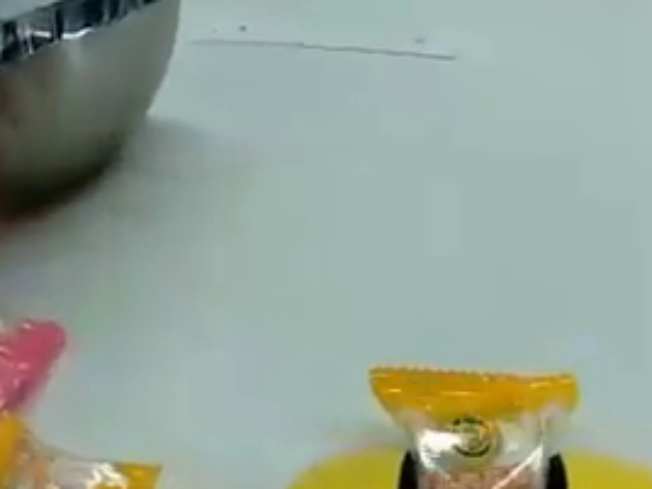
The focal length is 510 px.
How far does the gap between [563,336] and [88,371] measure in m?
0.161

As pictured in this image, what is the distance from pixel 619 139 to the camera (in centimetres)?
24.3

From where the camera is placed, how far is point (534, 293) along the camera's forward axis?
0.544ft

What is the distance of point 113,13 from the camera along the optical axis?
0.288 metres

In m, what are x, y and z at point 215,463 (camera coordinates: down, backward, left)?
(0.060, -0.133, 0.034)

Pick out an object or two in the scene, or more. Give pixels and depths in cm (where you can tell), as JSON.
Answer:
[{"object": "yellow marshmallow packet", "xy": [475, 448], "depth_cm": 9.7}, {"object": "bowl", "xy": [35, 83]}]

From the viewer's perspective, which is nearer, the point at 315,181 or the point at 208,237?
the point at 208,237

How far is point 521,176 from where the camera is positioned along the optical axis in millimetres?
225

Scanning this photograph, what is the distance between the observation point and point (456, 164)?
0.240 m

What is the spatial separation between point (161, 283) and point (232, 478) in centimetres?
9.1

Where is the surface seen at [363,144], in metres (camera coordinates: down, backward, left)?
(-0.052, -0.267, -0.019)

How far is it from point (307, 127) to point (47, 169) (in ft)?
0.487

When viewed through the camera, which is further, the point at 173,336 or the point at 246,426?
the point at 173,336

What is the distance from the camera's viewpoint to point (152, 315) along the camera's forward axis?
0.184 meters

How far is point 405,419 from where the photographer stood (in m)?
0.111

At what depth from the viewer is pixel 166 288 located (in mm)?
195

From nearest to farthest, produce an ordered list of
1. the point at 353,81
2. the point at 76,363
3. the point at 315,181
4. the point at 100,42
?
the point at 76,363 → the point at 100,42 → the point at 315,181 → the point at 353,81

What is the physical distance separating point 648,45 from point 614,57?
0.076 metres
